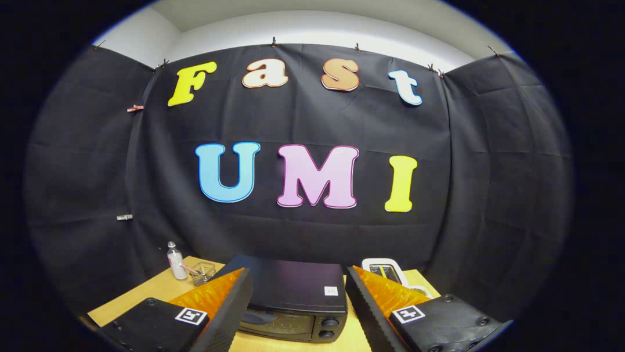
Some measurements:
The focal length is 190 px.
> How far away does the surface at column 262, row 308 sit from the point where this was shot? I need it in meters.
Maybe 0.270 m.
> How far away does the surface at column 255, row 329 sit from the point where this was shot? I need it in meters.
Maybe 0.281 m.
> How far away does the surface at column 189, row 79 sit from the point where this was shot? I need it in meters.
Maybe 0.760 m.
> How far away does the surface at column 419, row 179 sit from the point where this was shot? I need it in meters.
Maybe 0.865 m.
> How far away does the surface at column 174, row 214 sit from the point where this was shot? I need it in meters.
Maybe 0.720 m.
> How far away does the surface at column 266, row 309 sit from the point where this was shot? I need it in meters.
Maybe 0.269 m.
